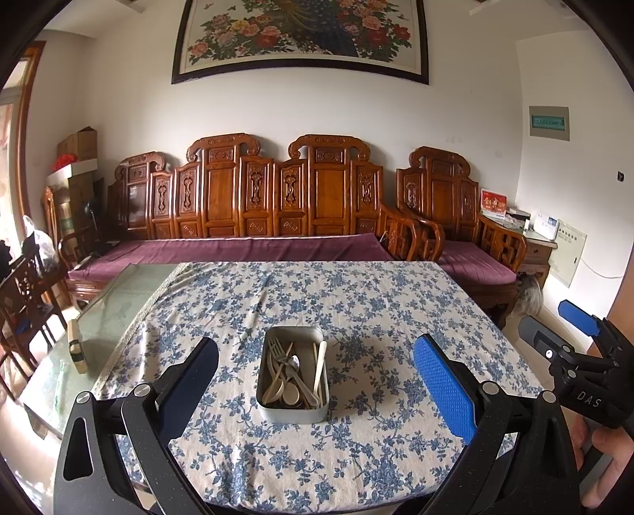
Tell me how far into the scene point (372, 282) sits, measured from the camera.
0.81 m
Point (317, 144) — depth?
1.39 m
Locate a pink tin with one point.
No pink tin in view, so I can't say.
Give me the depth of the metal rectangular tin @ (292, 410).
0.34 m
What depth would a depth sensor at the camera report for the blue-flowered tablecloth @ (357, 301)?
0.70 m
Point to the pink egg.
I can't tell, because I don't see any pink egg.
